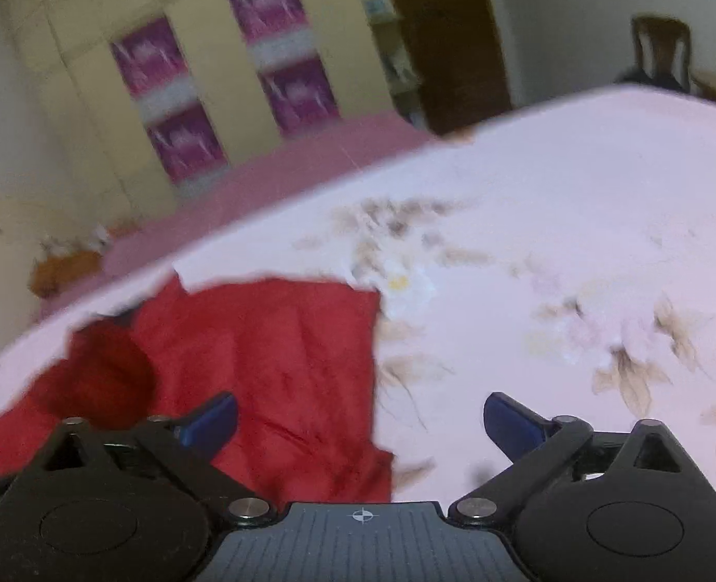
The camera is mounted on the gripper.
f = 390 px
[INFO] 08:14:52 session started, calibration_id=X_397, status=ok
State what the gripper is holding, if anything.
The gripper is open and isn't holding anything between its fingers.
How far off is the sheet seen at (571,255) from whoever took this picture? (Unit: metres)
0.290 m
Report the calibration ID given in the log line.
The calibration ID is X_397.
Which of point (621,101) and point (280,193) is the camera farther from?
point (280,193)
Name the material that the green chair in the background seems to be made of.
The chair in the background is brown rather than green, and it looks like wood.
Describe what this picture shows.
A robot gripper's view of a bed with a pale floral sheet and a piece of red fabric lying on it, with cream cupboards bearing purple panels, a brown door and a wooden chair in the blurry background.
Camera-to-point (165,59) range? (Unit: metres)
1.786 m
